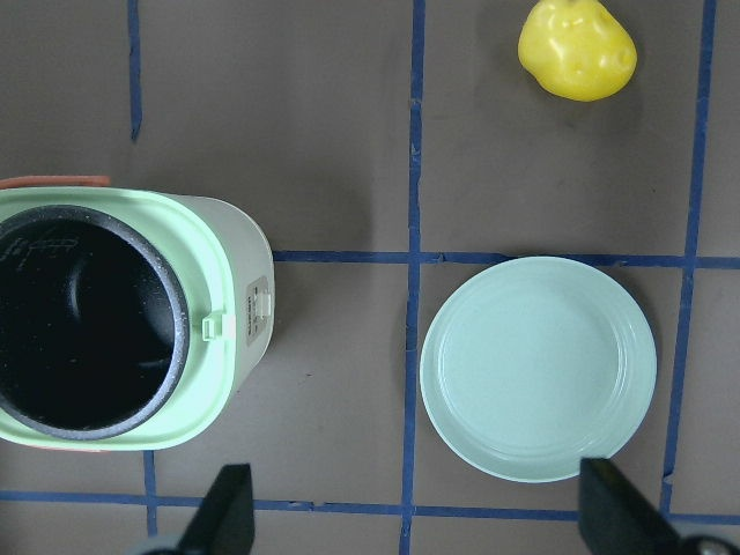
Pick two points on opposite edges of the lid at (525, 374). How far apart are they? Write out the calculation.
True size: about 20.2 cm
Edge pixels: (432, 423), (642, 314)
Size in the image = sqrt((642 - 432)^2 + (423 - 314)^2) = 237 px
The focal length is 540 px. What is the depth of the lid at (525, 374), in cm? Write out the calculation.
Depth = focal length * true size / size in the image = 540 * 20.2 / 237 = 46.0 cm
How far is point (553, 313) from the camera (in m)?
0.470
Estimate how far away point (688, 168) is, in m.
0.455
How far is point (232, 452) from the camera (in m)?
0.509
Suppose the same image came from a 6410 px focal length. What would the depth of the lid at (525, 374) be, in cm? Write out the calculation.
Depth = focal length * true size / size in the image = 6410 * 20.2 / 237 = 546.3 cm
